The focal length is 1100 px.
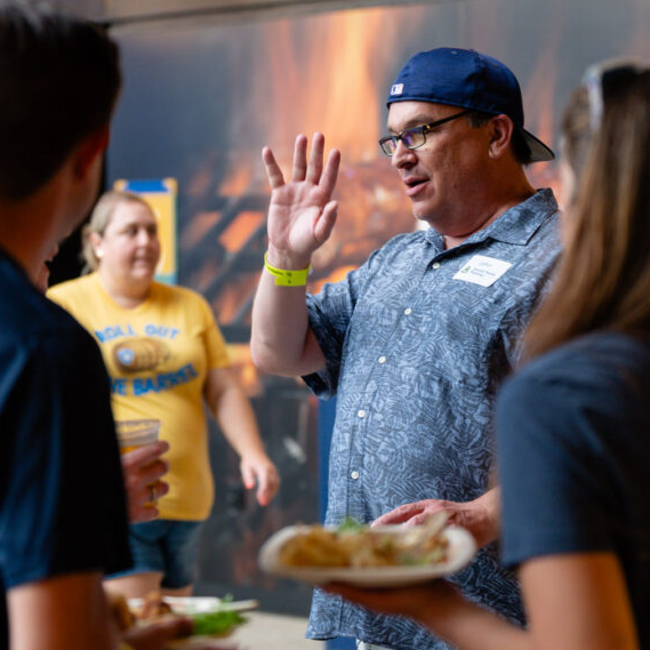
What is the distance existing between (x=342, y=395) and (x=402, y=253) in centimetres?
36

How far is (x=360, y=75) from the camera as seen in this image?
17.6 feet

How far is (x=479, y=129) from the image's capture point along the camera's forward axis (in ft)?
7.73

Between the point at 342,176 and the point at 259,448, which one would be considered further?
the point at 342,176

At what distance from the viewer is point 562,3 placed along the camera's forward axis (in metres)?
4.94

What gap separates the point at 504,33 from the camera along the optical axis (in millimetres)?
5046

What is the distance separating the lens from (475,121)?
7.72 ft

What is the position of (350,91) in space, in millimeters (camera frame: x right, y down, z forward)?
(124, -1153, 5414)

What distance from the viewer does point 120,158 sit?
6.10 meters

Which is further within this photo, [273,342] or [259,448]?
[259,448]

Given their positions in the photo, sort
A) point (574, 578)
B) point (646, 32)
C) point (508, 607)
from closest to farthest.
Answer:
1. point (574, 578)
2. point (508, 607)
3. point (646, 32)

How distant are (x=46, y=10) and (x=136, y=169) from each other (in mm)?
4938

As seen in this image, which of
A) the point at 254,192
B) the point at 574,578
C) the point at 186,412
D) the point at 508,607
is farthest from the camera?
the point at 254,192

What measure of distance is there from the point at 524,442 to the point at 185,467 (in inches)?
110

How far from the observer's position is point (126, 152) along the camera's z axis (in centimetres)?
607

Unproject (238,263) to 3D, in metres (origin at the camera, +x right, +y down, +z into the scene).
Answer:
(-0.45, -0.32, 5.72)

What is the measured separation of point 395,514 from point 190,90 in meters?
4.44

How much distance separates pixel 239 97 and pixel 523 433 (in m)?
4.86

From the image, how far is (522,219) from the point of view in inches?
89.5

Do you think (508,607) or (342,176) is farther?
(342,176)

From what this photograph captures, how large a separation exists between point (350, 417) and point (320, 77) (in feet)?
11.7

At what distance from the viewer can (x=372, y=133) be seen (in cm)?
535

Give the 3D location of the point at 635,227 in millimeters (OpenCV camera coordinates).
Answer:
(326, -102, 1148)
